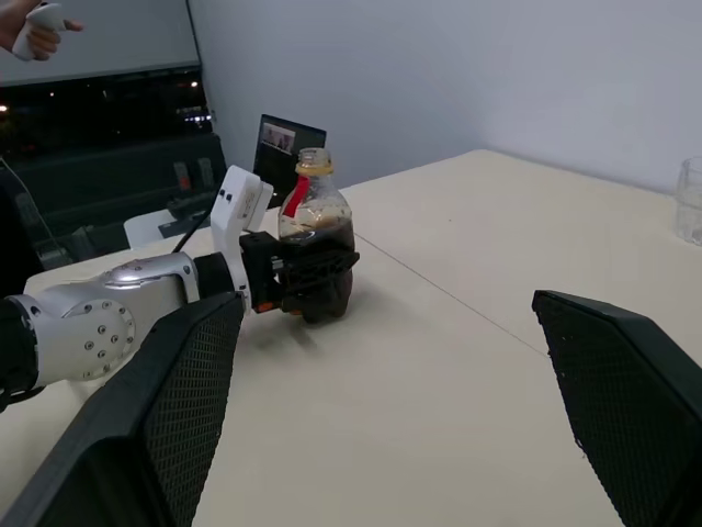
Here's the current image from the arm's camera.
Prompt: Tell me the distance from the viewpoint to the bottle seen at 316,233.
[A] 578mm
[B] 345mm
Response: [B]

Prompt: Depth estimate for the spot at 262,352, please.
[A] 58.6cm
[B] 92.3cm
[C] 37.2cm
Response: [C]

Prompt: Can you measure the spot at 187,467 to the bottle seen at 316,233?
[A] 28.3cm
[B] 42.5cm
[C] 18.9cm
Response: [A]

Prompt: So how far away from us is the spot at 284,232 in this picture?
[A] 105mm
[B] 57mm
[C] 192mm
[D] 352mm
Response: [D]

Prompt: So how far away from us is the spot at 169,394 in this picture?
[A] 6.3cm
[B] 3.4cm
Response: [A]

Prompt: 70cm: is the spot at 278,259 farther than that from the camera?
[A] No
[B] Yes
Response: [A]

